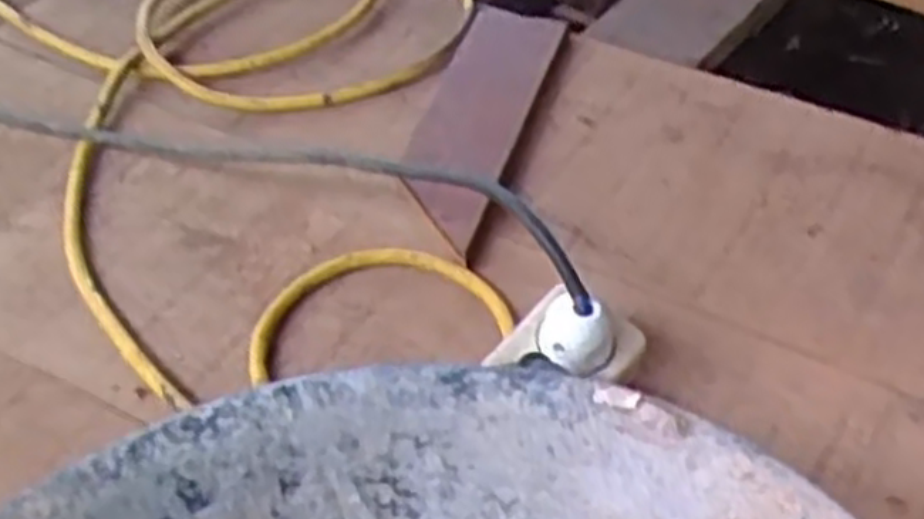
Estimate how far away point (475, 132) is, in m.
0.659
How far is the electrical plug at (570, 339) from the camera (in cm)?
50.3
